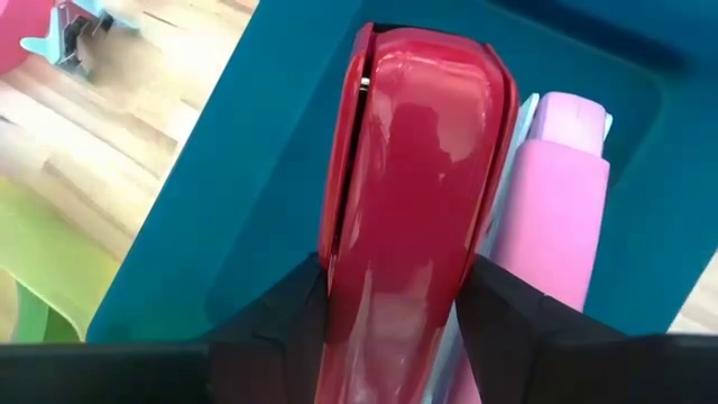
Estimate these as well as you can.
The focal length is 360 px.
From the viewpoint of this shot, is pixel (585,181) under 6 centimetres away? no
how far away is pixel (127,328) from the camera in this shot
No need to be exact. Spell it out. seventeen centimetres
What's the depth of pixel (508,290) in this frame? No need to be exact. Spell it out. eight centimetres
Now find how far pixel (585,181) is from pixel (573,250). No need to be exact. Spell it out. three centimetres
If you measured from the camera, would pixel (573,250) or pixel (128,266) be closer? pixel (573,250)
